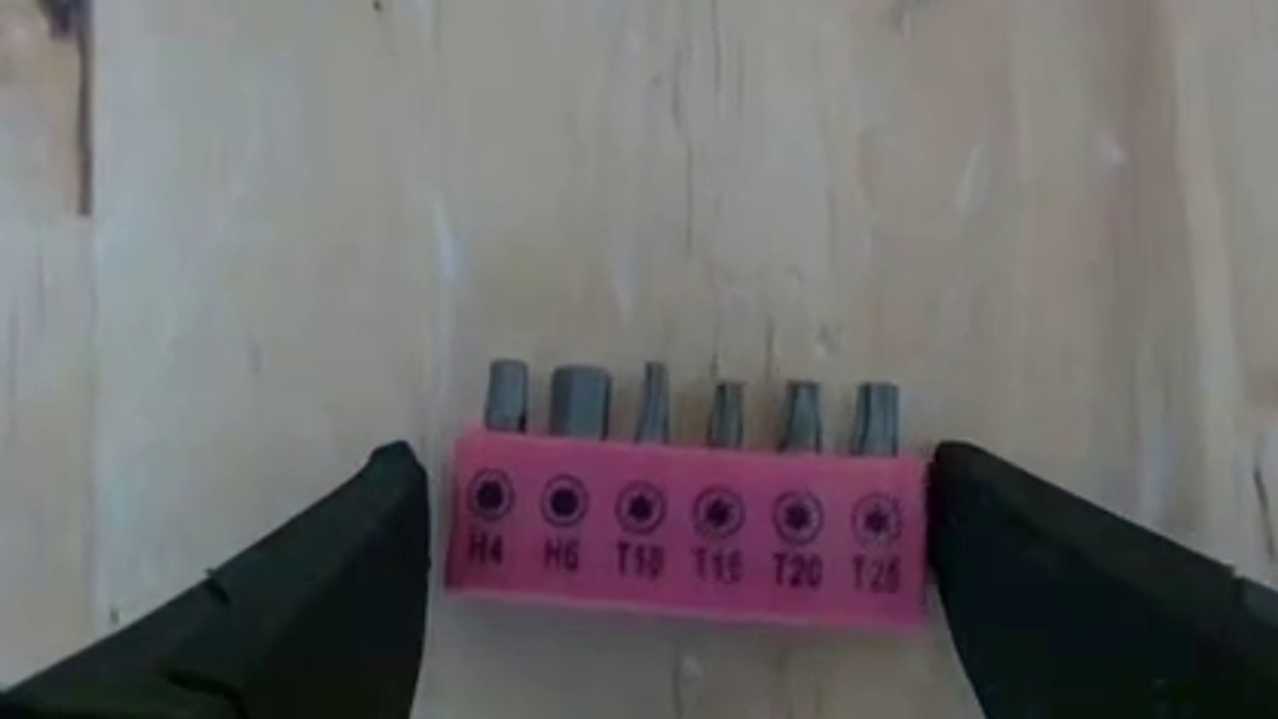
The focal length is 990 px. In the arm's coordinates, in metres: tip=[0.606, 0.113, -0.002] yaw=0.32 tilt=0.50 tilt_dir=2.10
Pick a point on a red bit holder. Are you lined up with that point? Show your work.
Red bit holder: pixel (680, 518)
Going straight down, the gripper lands at: (700, 519)
Error right in the image ≈ -0.002 m
Error up in the image ≈ 0.001 m
Image right, in the arm's axes = (cos(yaw), sin(yaw)) = (cos(0.32), sin(0.32)) = (0.949, 0.315)
Image up, in the arm's axes = (-sin(yaw), cos(yaw)) = (-0.315, 0.949)
Move = error right * image right + error up * image up = -0.002 * (0.949, 0.315) + 0.001 * (-0.315, 0.949) = (-0.002, 0.000) m
Target = tip + move = (0.606, 0.113) + (-0.002, 0.000) = (0.604, 0.113) m
Distance to move = sqrt((-0.002)^2 + 0.000^2) = 0.002 m
Lined up (within 0.02 m)? 0.002 < 0.02, so yes
